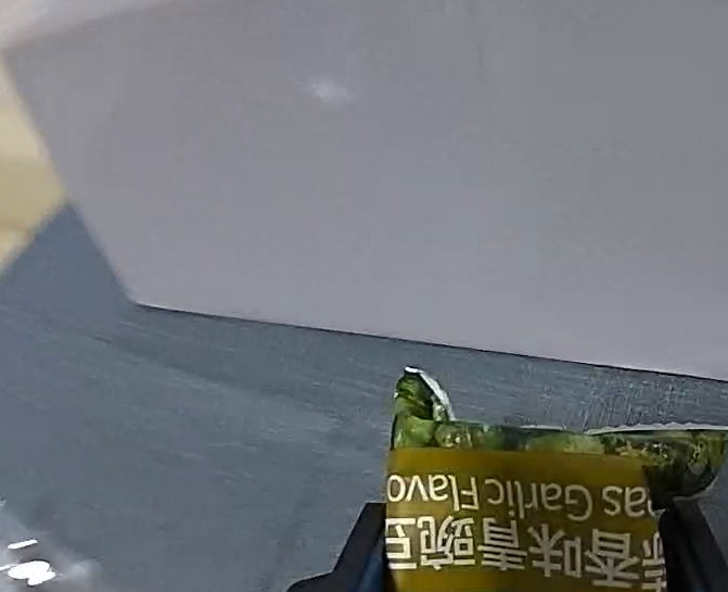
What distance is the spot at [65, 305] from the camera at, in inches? Roughly 10.9 inches from the viewpoint.
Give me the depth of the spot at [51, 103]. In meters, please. Looks like 0.185 meters.
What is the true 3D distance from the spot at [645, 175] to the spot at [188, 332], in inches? The distance is about 6.7 inches.
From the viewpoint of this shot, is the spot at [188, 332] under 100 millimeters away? No.
